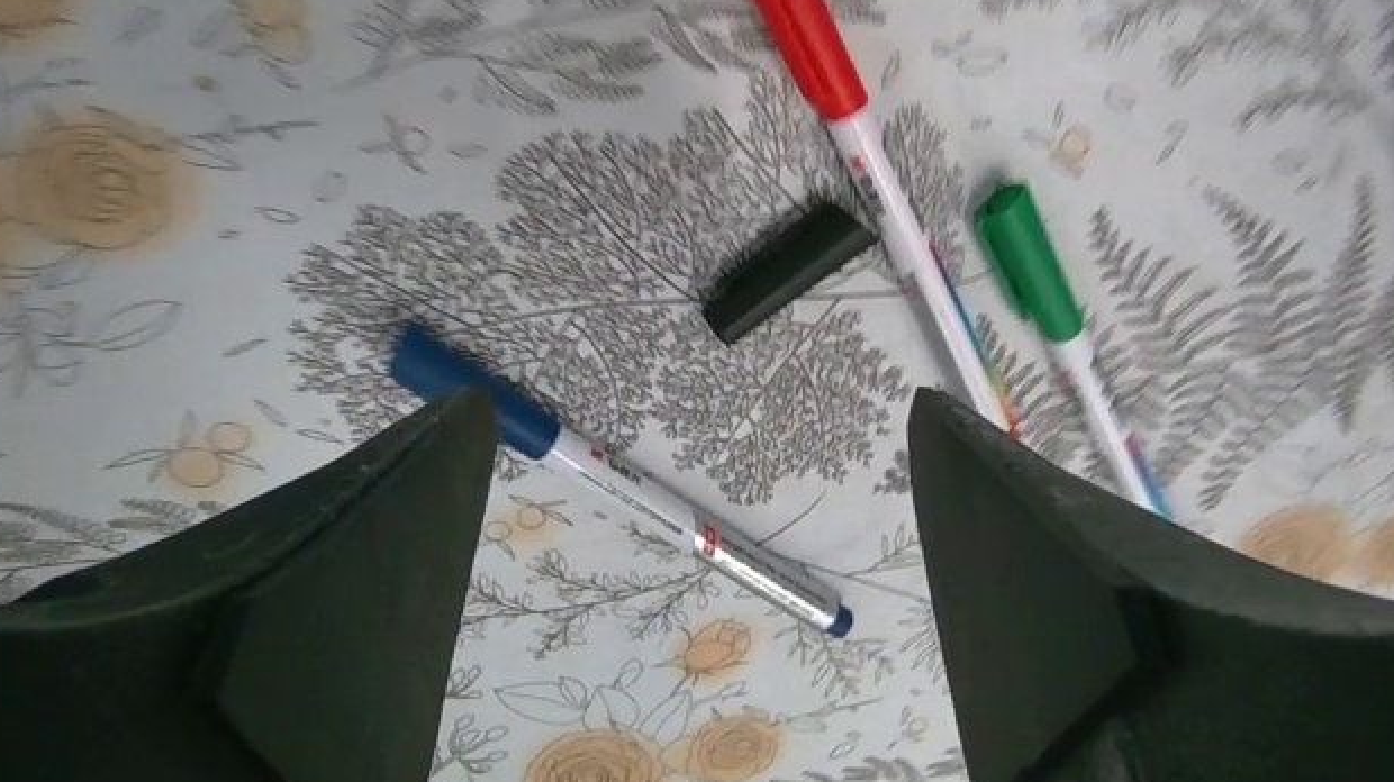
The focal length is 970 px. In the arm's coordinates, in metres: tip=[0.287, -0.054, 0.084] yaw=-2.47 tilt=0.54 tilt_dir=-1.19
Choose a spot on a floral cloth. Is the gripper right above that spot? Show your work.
Floral cloth: pixel (264, 61)
Going straight down, the gripper lands at: (642, 256)
Error right in the image ~ -0.073 m
Error up in the image ~ 0.044 m
Image right, in the arm's axes = (cos(yaw), sin(yaw)) = (cos(-2.47), sin(-2.47)) = (-0.783, -0.622)
Image up, in the arm's axes = (-sin(yaw), cos(yaw)) = (0.622, -0.783)
Move = error right * image right + error up * image up = -0.073 * (-0.783, -0.622) + 0.044 * (0.622, -0.783) = (0.085, 0.011) m
New position = tip + move = (0.287, -0.054) + (0.085, 0.011) = (0.372, -0.043) m
Distance to move = sqrt(0.085**2 + 0.011**2) = 0.086 m
Lined up (within 0.02 m)? 0.086 >= 0.02, so no
